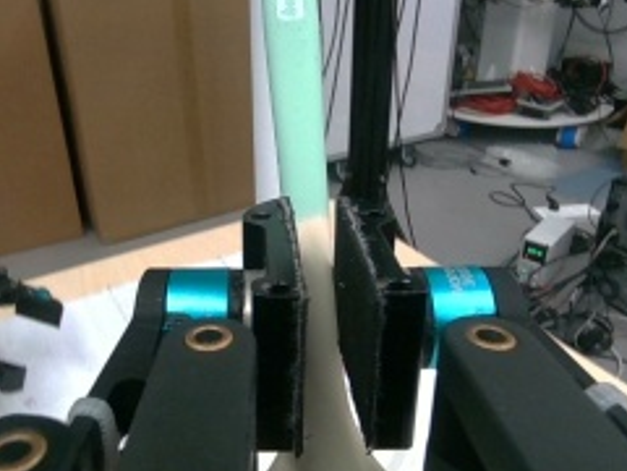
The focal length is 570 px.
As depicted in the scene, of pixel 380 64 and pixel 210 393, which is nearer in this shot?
pixel 210 393

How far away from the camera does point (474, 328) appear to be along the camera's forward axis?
0.234 ft

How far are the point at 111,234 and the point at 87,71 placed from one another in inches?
22.19

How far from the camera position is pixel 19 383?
38.5 centimetres

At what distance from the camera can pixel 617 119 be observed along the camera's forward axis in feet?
9.378

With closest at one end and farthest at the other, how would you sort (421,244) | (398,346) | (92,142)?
(398,346) → (92,142) → (421,244)

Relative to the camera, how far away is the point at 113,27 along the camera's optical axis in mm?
1655

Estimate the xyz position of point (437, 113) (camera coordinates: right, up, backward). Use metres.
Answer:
(0.556, 0.554, -2.650)

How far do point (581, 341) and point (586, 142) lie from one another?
5.309 ft

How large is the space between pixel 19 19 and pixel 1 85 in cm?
20.6

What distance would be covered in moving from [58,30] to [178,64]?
382 mm

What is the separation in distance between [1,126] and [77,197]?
377 mm

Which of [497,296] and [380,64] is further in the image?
[380,64]

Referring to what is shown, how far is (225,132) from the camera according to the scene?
201.9 cm

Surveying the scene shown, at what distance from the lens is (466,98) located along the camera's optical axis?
2860mm

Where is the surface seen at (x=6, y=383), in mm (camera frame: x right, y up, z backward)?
(-216, -104, -380)

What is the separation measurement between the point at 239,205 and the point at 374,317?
6.997 ft

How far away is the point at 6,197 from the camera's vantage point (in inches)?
70.85

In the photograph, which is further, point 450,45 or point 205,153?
point 450,45

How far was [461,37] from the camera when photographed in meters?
2.820

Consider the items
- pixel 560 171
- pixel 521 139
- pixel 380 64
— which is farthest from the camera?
pixel 521 139

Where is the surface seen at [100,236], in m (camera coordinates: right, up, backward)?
(-0.752, -0.005, -1.937)

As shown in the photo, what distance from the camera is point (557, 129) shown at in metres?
2.833
